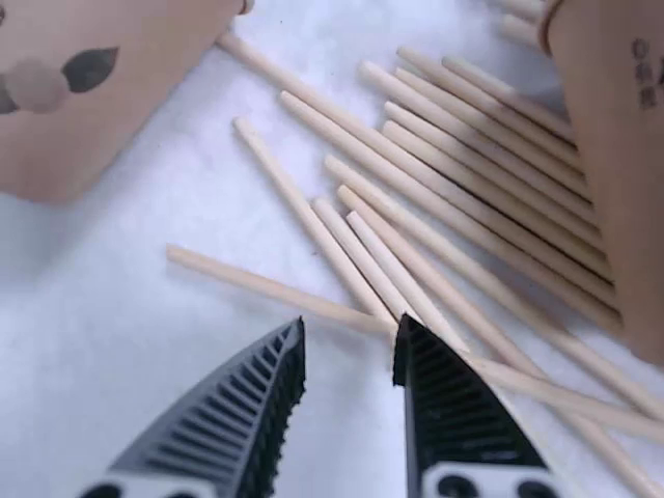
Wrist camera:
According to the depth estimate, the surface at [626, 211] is 94 millimeters from the camera.
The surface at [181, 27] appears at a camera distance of 114 millimeters.
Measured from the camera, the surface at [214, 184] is 141 millimeters away.
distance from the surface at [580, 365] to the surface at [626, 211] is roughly 50 millimeters
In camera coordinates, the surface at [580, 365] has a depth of 125 millimeters.
